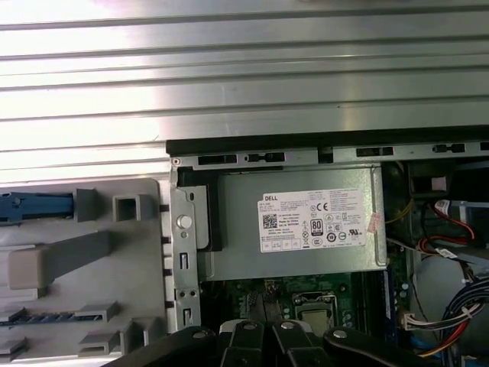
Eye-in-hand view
Input: I'm about to grab the power supply @ column 299, row 228. How wide is it?
Output: 7.8 cm
Input: Can u tell how long the power supply @ column 299, row 228 is
Output: 11.6 cm
